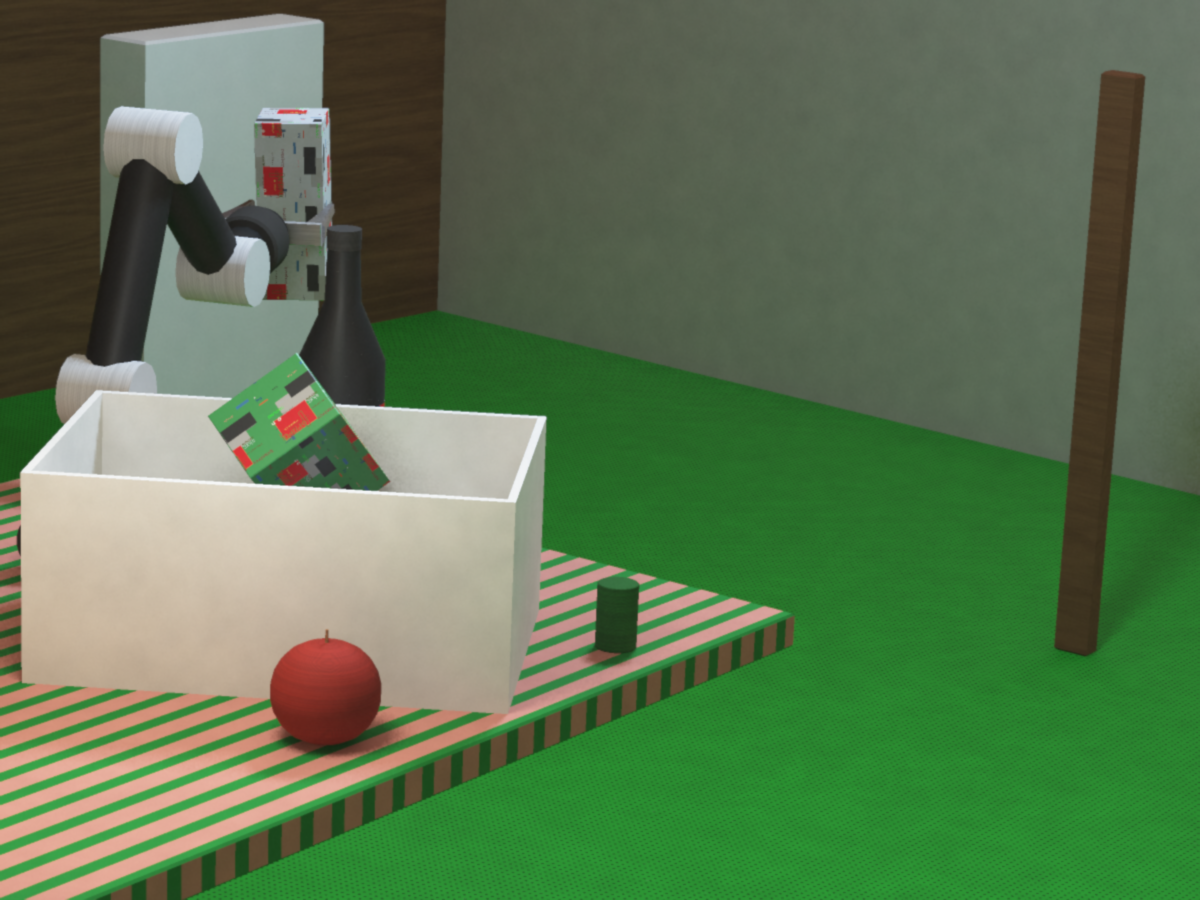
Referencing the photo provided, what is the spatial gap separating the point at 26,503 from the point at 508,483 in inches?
16.95

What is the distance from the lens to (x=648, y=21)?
6.312 metres

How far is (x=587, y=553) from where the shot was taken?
519.3cm

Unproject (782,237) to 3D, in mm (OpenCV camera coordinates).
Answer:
(347, -403, 6186)

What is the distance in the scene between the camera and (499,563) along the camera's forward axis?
2.479 m

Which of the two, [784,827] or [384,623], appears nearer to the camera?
[384,623]

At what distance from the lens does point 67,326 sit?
19.884 ft

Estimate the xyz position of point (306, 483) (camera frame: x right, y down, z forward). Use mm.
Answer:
(-234, 27, 2597)

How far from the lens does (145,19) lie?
19.858 ft

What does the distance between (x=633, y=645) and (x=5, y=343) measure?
3491 millimetres

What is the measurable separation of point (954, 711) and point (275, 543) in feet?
7.224

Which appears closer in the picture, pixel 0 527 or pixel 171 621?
pixel 171 621

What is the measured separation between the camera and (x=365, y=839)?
400.0 centimetres

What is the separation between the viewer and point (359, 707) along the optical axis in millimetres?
2399

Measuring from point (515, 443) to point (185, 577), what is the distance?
0.345 m

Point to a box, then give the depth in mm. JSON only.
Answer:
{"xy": [294, 191], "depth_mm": 3396}

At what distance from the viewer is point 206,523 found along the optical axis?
248.8 cm

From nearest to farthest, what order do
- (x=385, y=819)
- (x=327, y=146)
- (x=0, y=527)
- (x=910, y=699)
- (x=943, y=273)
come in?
(x=0, y=527)
(x=327, y=146)
(x=385, y=819)
(x=910, y=699)
(x=943, y=273)
